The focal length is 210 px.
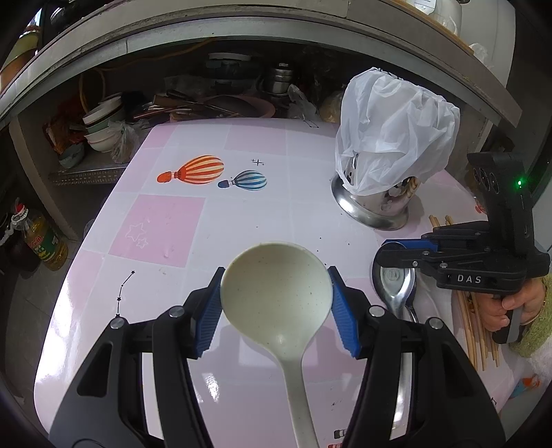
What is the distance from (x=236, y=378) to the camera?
12.1 cm

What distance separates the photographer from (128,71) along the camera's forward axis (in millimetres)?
588

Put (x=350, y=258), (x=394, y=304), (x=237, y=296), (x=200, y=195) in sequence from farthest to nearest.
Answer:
(x=200, y=195) → (x=350, y=258) → (x=394, y=304) → (x=237, y=296)

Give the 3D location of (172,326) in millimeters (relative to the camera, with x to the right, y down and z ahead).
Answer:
(-39, 40, 65)

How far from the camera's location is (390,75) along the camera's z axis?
142 millimetres

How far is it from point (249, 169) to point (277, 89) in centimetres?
53.6

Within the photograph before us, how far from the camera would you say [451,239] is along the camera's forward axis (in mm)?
161

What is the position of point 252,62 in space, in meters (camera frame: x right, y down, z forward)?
(-0.088, -0.540, 0.583)

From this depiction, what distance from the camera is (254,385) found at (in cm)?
11.9

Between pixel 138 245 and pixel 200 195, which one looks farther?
pixel 200 195

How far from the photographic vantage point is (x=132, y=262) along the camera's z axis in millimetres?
172

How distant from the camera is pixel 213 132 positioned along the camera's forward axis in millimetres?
331

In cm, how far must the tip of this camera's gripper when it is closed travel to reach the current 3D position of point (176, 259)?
11.0

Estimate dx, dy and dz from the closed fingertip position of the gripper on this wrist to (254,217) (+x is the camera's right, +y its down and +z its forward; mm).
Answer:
(-25, -37, 99)

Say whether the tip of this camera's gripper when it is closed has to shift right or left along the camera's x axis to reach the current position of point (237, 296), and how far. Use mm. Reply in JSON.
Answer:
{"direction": "left", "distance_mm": 20}

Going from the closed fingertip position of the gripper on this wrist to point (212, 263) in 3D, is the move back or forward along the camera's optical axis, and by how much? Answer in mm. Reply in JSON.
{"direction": "forward", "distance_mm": 57}

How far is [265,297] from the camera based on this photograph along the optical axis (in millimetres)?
100

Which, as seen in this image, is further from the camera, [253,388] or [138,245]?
[138,245]

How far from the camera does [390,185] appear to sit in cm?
18.8

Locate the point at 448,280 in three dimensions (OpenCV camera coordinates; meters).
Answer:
(0.127, 0.045, 0.114)

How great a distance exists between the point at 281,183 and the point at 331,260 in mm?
122

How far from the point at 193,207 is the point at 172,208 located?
2.6 cm

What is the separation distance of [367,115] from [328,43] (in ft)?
0.704

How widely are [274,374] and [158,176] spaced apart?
0.894ft

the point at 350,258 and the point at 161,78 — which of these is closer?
the point at 350,258

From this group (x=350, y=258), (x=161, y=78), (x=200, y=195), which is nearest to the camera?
(x=350, y=258)

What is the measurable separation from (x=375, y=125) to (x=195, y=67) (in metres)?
0.707
